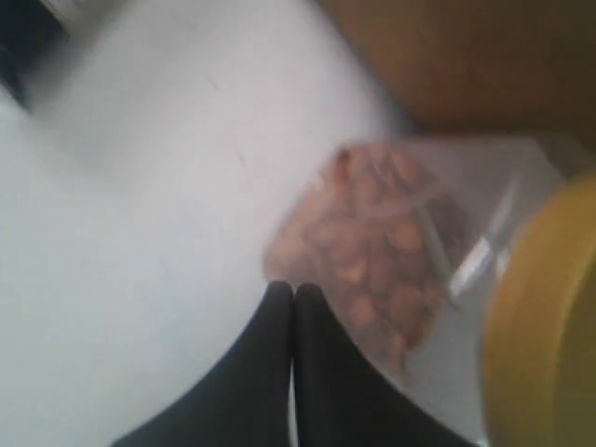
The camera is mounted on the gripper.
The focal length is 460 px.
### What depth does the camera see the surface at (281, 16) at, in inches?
That's 9.0 inches.

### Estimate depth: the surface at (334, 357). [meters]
I'd estimate 0.085 meters.

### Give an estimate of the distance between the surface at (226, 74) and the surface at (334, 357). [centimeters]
Looks like 16.8 centimeters.

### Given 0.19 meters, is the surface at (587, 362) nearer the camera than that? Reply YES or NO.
YES

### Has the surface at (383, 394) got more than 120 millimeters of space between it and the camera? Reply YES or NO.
NO

